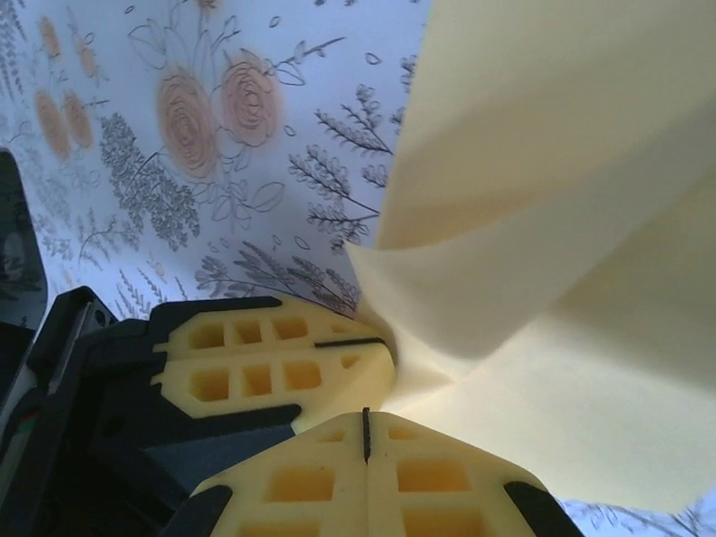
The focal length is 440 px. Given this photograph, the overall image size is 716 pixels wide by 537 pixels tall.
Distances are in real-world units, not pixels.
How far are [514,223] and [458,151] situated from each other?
21 mm

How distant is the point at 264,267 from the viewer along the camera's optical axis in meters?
0.169

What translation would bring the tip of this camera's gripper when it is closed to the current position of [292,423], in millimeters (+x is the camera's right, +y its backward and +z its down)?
(-18, -11, 2)

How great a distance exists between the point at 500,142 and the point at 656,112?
2.9 cm

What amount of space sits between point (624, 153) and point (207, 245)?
0.527 ft

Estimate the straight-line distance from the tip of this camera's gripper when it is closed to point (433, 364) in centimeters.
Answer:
4.0

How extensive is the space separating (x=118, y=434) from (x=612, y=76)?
131 millimetres

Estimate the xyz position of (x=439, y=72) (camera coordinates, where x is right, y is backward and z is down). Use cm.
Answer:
(1.8, -9.8, -4.4)

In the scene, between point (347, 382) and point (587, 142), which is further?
point (347, 382)

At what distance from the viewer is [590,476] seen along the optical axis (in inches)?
4.35

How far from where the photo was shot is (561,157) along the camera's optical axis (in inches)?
3.48

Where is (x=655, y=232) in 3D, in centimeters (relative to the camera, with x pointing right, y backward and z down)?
(5.6, -8.3, -0.7)

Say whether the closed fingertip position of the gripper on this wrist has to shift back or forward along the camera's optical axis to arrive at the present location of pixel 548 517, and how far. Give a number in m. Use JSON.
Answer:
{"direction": "back", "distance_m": 0.039}

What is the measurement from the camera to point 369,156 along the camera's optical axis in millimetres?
119

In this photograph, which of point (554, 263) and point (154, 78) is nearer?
point (554, 263)

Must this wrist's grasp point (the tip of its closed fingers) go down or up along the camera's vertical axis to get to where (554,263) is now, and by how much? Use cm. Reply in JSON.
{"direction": "up", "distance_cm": 3.7}

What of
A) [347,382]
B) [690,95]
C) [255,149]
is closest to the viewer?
[690,95]

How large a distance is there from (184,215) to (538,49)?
15.9 centimetres

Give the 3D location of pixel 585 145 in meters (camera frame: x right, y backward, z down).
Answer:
(0.044, -0.085, -0.024)

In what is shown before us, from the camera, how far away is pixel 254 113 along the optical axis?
142 mm

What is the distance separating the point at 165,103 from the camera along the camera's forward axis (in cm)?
17.2

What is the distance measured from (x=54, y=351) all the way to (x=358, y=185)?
10.3 cm

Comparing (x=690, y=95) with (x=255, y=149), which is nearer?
(x=690, y=95)

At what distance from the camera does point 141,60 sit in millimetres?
172

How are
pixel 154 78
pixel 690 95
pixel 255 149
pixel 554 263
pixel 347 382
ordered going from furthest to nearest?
pixel 154 78, pixel 255 149, pixel 347 382, pixel 554 263, pixel 690 95

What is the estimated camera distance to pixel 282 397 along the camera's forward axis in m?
0.110

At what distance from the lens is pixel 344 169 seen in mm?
126
